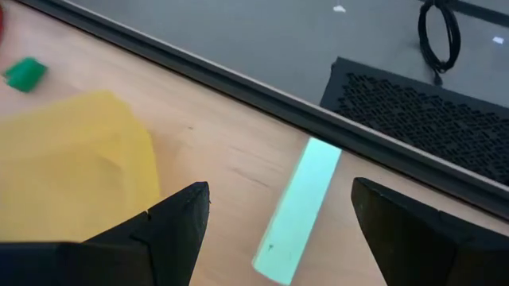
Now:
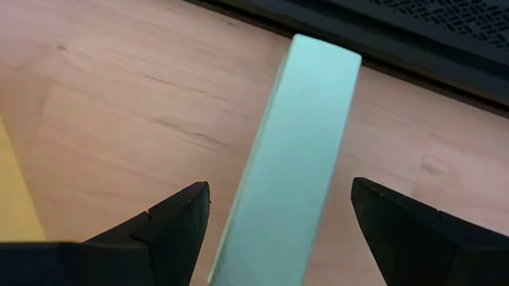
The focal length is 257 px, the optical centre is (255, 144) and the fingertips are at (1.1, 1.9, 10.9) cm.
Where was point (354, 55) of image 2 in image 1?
[338, 150]
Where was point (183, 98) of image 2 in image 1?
[249, 159]
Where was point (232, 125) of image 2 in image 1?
[274, 176]
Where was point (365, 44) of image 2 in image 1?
[348, 143]
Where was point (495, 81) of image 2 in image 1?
[417, 169]
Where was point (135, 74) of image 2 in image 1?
[225, 145]
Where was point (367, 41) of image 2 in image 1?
[350, 142]
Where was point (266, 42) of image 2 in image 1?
[296, 135]
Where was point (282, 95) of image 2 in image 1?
[302, 164]
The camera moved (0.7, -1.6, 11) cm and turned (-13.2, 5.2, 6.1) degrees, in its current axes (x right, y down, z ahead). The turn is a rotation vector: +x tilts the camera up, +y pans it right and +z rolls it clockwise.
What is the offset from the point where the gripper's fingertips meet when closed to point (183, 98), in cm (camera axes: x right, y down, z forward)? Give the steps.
Match in image 1: (249, 159)
Lens distortion: small
Corrected for the turn = (249, 159) rotated by (13.2, -5.2, -6.1) degrees = (224, 101)
Shift in x = 224 - 183 = 41 px
Pixels from centre = 224 - 255 = -31 px
Depth = (focal length * move right - pixels from centre * move ahead) / shift = (257 * 0.7 - (-31) * 11) / 41 = (179.9 - (-341)) / 41 = 520.9 / 41 = 12.7 cm
Right of the camera = (x - centre x) * depth / focal length = (183 - 255) * 12.7 / 257 = -3.6 cm
Down from the camera = (y - centre y) * depth / focal length = (98 - 144) * 12.7 / 257 = -2.3 cm
Offset = (right, down, depth) - fingertips = (-3.6, -2.3, 12.7) - (1.1, 1.9, 10.9) = (-4.7, -4.2, 1.8) cm
Would closing now pinch that exact spot? no
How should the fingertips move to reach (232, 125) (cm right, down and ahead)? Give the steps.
Match in image 1: (274, 176)
Lens distortion: small, but the shift is too small to rely on once the turn is undone
Depth by eye: about 12.9 cm
Right of the camera = (x - centre x) * depth / focal length = (232 - 255) * 12.9 / 257 = -1.2 cm
Down from the camera = (y - centre y) * depth / focal length = (125 - 144) * 12.9 / 257 = -1.0 cm
Offset = (right, down, depth) - fingertips = (-1.2, -1.0, 12.9) - (1.1, 1.9, 10.9) = (-2.3, -2.9, 2.0) cm
Would closing now pinch that exact spot? no
